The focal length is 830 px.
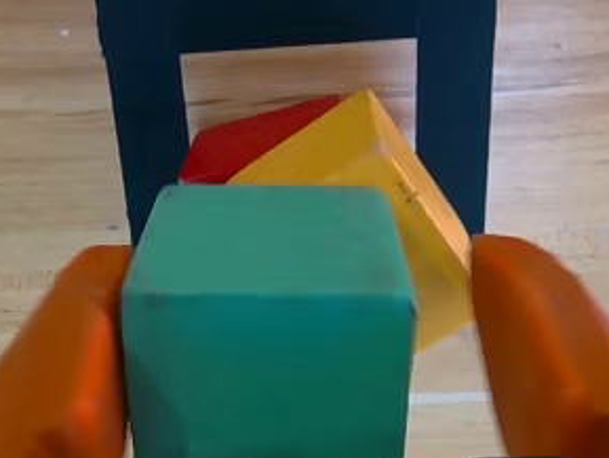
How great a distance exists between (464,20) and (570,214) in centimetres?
6.4

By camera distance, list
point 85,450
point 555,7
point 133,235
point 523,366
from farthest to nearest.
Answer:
point 133,235
point 555,7
point 523,366
point 85,450

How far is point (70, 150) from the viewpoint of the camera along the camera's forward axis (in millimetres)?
228

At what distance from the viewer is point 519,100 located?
0.735 ft

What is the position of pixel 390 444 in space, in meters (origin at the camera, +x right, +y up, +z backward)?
(0.012, -0.031, -0.119)

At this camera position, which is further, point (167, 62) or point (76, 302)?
point (167, 62)

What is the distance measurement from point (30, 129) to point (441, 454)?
0.533 ft

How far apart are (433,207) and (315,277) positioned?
0.051 metres

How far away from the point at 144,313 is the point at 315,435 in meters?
0.030

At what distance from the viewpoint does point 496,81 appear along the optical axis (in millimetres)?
222

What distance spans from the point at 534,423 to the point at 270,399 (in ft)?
0.117

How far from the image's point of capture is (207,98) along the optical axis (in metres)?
0.223

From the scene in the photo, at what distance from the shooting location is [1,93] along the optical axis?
0.221 m

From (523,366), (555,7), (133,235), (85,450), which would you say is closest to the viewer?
(85,450)

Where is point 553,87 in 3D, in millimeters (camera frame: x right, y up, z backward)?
(65, 37, -223)

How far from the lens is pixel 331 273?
11.4cm

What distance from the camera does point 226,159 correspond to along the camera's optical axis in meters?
0.200

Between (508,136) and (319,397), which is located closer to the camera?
(319,397)

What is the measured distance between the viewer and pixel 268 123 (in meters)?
0.214

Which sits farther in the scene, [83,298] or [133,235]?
[133,235]

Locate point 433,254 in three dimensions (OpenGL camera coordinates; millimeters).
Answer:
(23, -5, -152)

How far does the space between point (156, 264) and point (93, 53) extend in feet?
0.393

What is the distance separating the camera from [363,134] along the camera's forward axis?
15.4 cm
